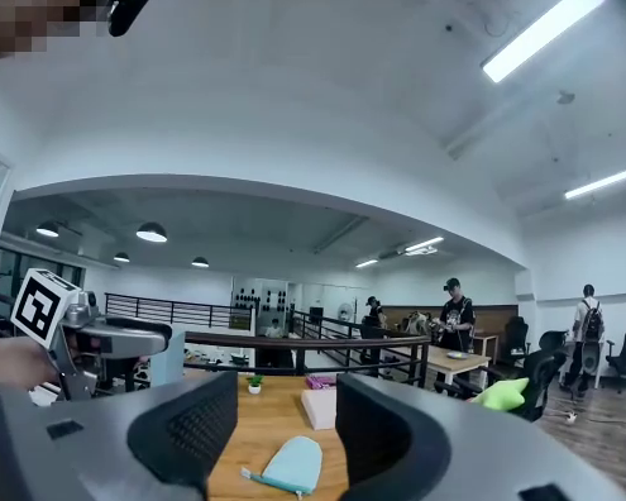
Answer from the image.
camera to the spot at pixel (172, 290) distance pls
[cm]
514 centimeters.

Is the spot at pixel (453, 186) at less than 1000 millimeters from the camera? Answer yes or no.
No.

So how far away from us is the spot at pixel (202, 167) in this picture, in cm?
129 centimeters.

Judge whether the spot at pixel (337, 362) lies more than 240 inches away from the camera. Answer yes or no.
No.

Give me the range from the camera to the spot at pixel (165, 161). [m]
1.20 meters.

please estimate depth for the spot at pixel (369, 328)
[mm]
2499 millimeters.

